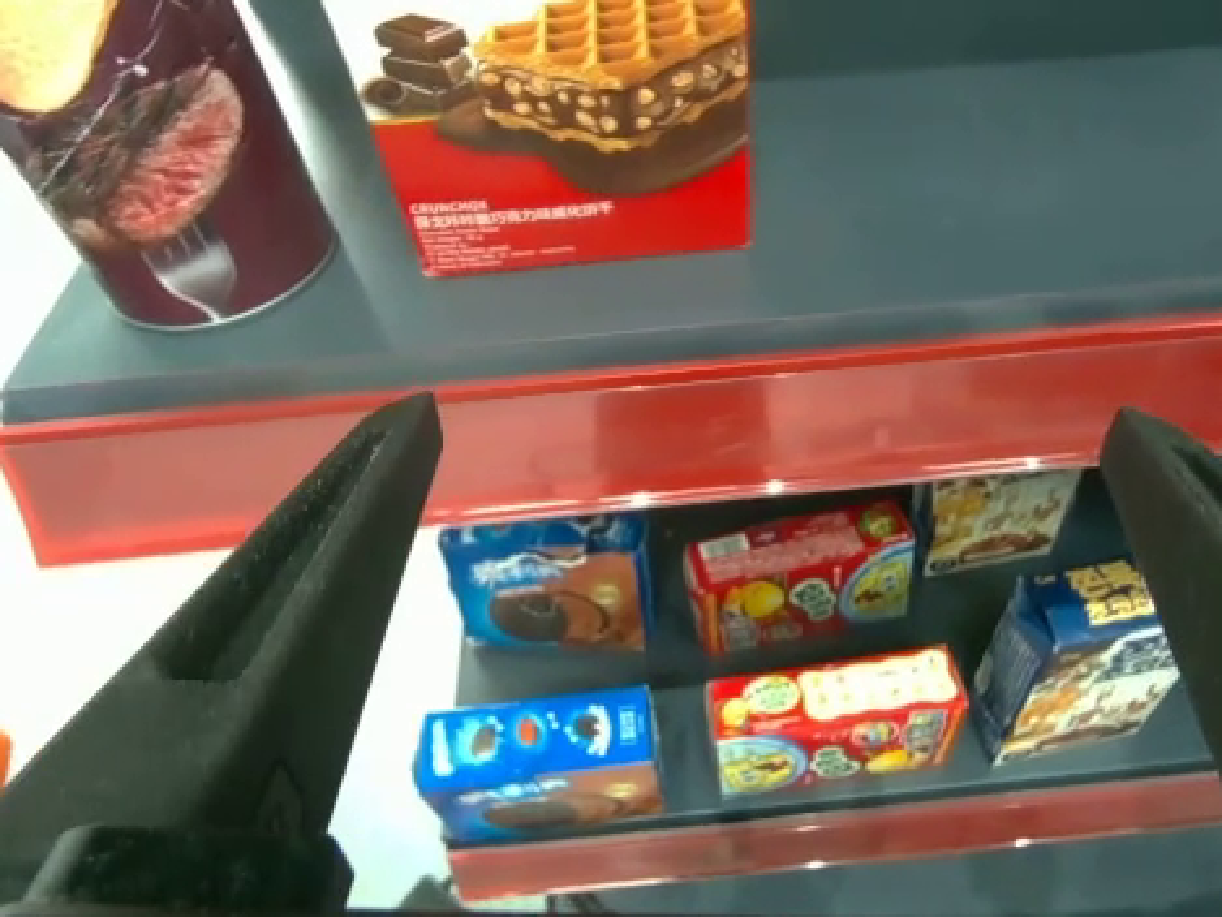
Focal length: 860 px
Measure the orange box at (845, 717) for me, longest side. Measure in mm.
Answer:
About 135 millimeters, I think.
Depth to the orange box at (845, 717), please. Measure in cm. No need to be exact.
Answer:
About 45 centimeters.
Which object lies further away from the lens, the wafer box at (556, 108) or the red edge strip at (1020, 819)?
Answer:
The red edge strip is deeper.
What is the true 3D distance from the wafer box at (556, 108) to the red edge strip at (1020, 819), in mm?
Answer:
The distance is about 467 millimeters.
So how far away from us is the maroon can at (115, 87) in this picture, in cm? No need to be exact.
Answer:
Roughly 17 centimeters from the viewpoint.
